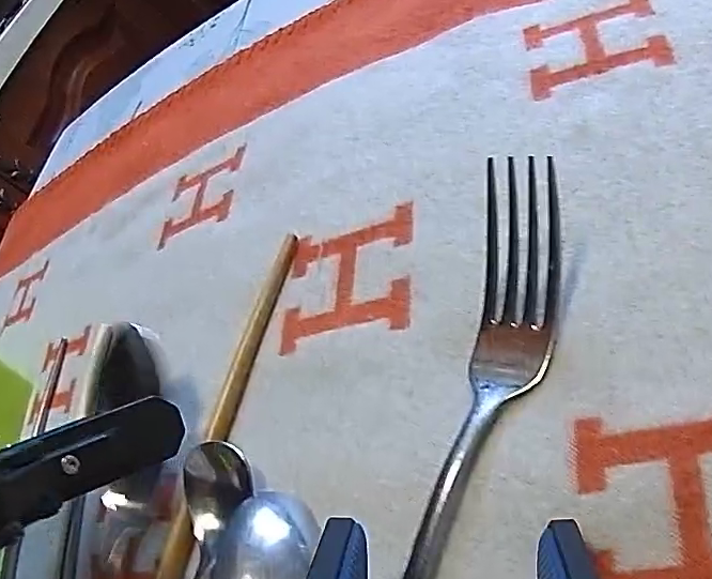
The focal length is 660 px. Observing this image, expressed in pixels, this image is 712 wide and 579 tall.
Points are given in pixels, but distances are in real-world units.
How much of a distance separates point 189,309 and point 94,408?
52 millimetres

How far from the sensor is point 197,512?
0.554ft

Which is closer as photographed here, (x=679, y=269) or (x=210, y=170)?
(x=679, y=269)

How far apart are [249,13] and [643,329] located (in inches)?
13.99

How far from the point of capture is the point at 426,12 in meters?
0.260

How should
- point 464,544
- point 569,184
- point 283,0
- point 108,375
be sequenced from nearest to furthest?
point 464,544 < point 569,184 < point 108,375 < point 283,0

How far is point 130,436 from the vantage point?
17.6 centimetres

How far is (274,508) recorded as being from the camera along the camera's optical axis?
0.520 feet

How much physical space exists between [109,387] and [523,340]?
142 millimetres

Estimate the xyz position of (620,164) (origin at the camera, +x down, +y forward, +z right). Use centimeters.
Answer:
(-3.4, 15.9, 6.7)

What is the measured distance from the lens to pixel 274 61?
320 mm

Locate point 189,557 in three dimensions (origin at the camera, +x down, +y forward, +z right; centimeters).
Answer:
(7.7, 17.8, -5.1)

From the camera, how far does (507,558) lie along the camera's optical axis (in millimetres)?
124

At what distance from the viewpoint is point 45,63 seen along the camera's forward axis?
0.714 metres

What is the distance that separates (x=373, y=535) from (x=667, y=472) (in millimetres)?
69

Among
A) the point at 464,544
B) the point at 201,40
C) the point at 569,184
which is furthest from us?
the point at 201,40

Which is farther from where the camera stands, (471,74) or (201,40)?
(201,40)

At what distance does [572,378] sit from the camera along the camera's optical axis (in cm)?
13.6

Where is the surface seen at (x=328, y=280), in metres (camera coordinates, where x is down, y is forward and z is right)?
(-0.003, 0.202, -0.008)

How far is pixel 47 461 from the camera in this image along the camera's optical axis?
5.88 inches

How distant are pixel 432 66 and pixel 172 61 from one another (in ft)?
0.926

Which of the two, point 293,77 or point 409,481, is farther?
point 293,77

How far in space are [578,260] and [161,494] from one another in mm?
146
